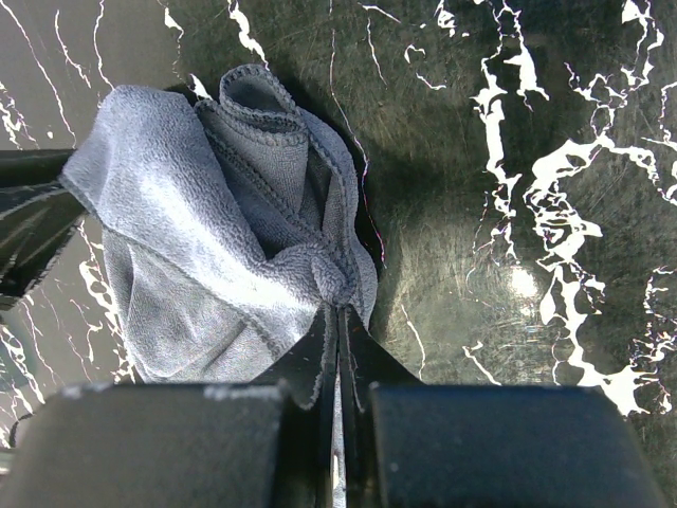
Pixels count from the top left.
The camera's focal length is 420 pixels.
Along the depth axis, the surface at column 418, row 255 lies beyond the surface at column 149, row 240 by 28 mm.
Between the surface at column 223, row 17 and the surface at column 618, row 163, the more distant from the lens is the surface at column 223, row 17.
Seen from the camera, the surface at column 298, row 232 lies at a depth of 184 mm.
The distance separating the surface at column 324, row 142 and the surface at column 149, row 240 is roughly 88 mm.
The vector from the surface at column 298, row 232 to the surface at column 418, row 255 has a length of 63 mm.
